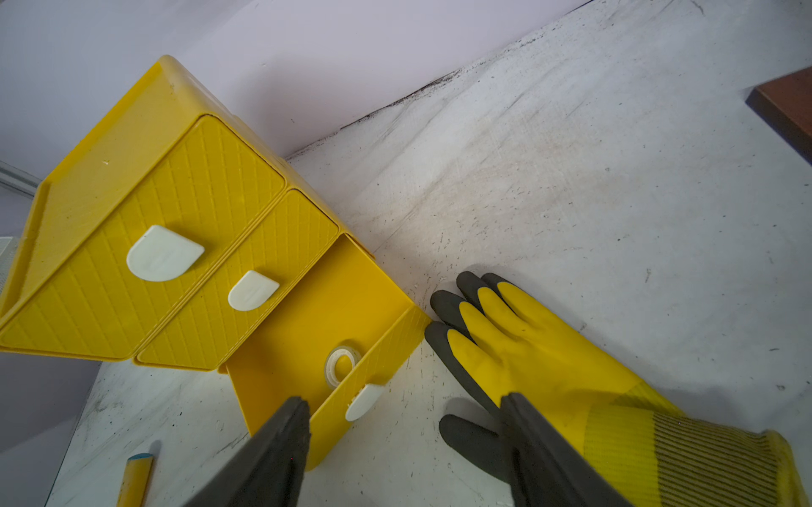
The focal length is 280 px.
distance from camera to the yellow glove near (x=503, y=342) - 23.4 centimeters.
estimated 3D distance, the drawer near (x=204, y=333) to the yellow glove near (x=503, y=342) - 26.2 centimeters.
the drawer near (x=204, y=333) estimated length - 18.4 centimeters.
